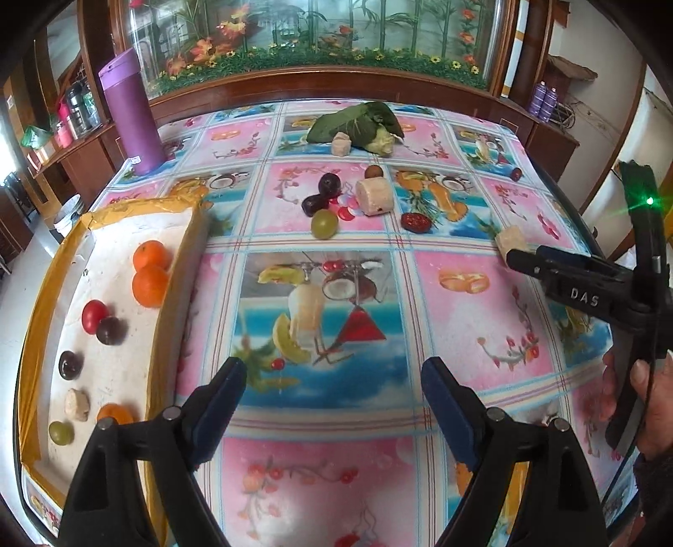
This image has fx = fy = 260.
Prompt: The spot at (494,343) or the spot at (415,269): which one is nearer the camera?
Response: The spot at (494,343), by the look of it.

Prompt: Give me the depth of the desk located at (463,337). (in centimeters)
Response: Around 17.7 centimetres.

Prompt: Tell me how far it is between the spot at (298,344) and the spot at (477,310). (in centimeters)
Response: It's about 14.5 centimetres.

